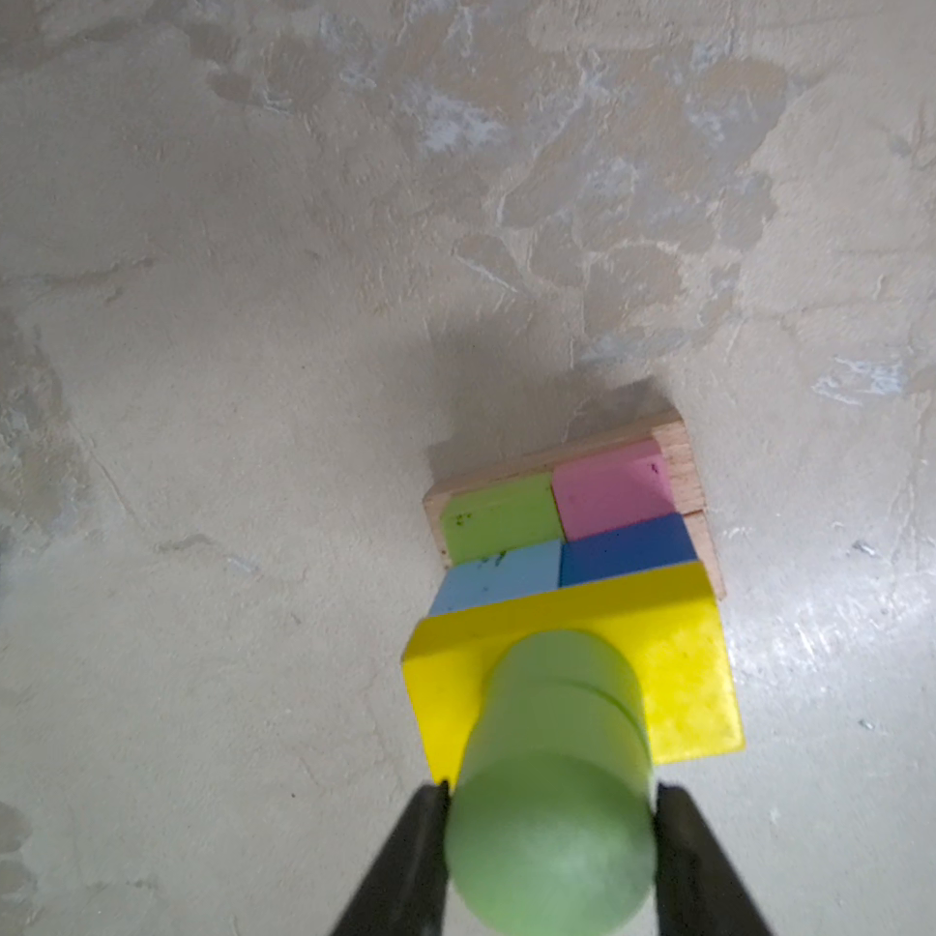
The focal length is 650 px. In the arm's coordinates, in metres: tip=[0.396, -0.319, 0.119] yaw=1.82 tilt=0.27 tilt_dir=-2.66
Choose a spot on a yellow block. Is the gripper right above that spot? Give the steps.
Yellow block: at (650, 611)
Going straight down, the gripper lands at: (546, 768)
Offset right in the picture ~ 0.017 m
Offset up in the picture ~ 0.008 m
Picture right, in the arm's axes = (cos(yaw), sin(yaw)) = (cos(1.82), sin(1.82)) = (-0.247, 0.969)
Picture up, in the arm's axes = (-sin(yaw), cos(yaw)) = (-0.969, -0.247)
Move = offset right * picture right + offset up * picture up = 0.017 * (-0.247, 0.969) + 0.008 * (-0.969, -0.247) = (-0.012, 0.014) m
New position = tip + move = (0.396, -0.319) + (-0.012, 0.014) = (0.384, -0.305) m
Distance to move = sqrt((-0.012)**2 + 0.014**2) = 0.018 m
Lined up (within 0.02 m)? 0.018 < 0.02, so yes
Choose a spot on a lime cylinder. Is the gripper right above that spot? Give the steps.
Lime cylinder: at (553, 816)
Going straight down, the gripper lands at: (546, 768)
Offset right in the picture ~ 0.002 m
Offset up in the picture ~ -0.001 m
Picture right, in the arm's axes = (cos(yaw), sin(yaw)) = (cos(1.82), sin(1.82)) = (-0.247, 0.969)
Picture up, in the arm's axes = (-sin(yaw), cos(yaw)) = (-0.969, -0.247)
Move = offset right * picture right + offset up * picture up = 0.002 * (-0.247, 0.969) + (-0.001) * (-0.969, -0.247) = (0.000, 0.002) m
New position = tip + move = (0.396, -0.319) + (0.000, 0.002) = (0.396, -0.317) m
Distance to move = sqrt(0.000**2 + 0.002**2) = 0.002 m
Lined up (within 0.02 m)? 0.002 < 0.02, so yes
